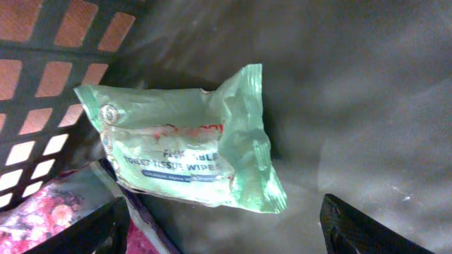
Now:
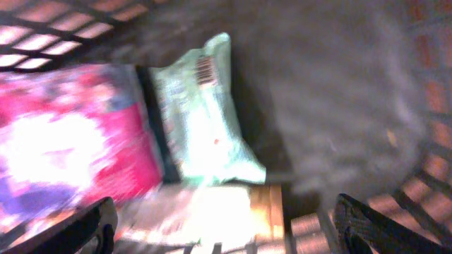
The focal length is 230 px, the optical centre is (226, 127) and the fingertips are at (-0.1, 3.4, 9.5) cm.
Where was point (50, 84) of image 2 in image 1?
[19, 220]
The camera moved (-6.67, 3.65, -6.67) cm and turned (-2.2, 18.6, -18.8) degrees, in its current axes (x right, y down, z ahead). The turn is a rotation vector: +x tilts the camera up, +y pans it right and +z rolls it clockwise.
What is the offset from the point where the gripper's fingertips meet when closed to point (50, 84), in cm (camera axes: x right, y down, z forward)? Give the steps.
In image 1: (19, 220)
Lens distortion: small
Corrected for the turn = (19, 220) rotated by (2.2, -18.6, 18.8) degrees = (-211, 132)
Shift in x = -211 - 50 = -261 px
Pixels from centre = -211 - 226 = -437 px
Depth = (focal length * move right - pixels from centre * move ahead) / shift = (230 * (-6.67) - (-437) * (-6.67)) / (-261) = (-1534.1 - 2914.79) / (-261) = -4448.89 / (-261) = 17.0 cm
Right of the camera ≈ -13.2 cm
Down from the camera ≈ -3.3 cm
From the fingertips = (right, down, depth) - fingertips = (-13.2, -3.3, 17.0) - (-0.1, 3.4, 9.5) = (-13.1, -6.7, 7.5) cm
Is that point where the fingertips would close? no
